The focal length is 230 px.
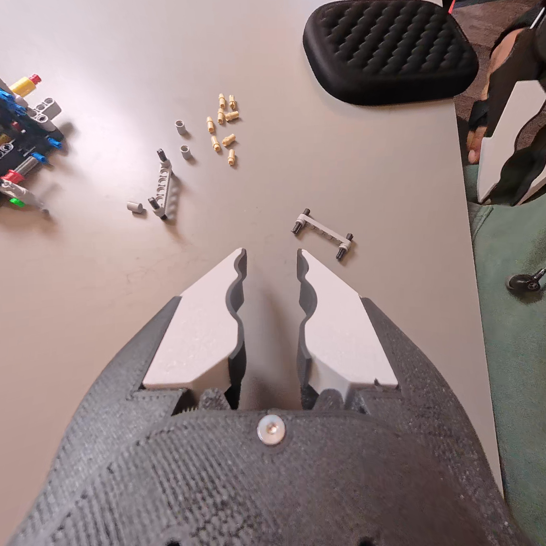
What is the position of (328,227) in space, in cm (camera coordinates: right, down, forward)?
(4.6, -3.8, 19.0)

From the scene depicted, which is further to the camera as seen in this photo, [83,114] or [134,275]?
[83,114]

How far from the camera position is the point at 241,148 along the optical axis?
0.201 metres

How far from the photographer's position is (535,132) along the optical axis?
22.9 centimetres

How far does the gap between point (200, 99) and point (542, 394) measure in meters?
0.344

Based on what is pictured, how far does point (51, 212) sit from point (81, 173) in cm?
3.8

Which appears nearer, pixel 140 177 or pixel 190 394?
pixel 190 394

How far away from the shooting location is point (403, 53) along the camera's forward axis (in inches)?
9.04

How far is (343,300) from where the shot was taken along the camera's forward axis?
0.093 m

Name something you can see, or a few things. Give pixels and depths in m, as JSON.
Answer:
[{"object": "table", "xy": [88, 295], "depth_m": 0.155}]

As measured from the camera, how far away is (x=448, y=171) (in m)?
0.220

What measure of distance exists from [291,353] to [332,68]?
26.3 cm

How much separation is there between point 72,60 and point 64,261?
0.628 feet

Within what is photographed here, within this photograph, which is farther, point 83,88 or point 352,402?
point 83,88

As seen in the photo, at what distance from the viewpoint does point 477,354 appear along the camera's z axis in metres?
0.174

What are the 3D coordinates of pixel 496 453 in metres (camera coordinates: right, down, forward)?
(0.149, 0.121, 0.154)

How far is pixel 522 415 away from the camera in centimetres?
15.1

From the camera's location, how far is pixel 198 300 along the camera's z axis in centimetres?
9.2
